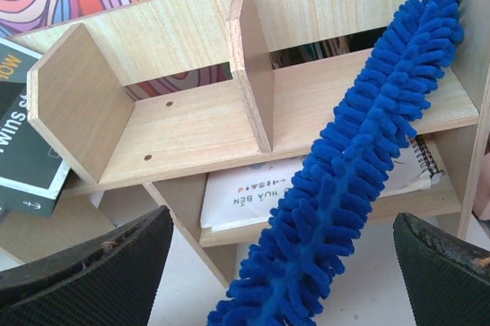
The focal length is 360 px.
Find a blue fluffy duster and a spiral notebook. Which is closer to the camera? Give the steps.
Blue fluffy duster: pixel (288, 271), depth ≈ 21.2 cm
Spiral notebook: pixel (240, 197), depth ≈ 45.3 cm
Comparison: 21.2 < 45.3
Answer: blue fluffy duster
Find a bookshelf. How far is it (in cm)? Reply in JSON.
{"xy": [160, 143], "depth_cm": 38.1}
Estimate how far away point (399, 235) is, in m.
0.145
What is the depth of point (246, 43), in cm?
28.8
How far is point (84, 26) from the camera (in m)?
0.377
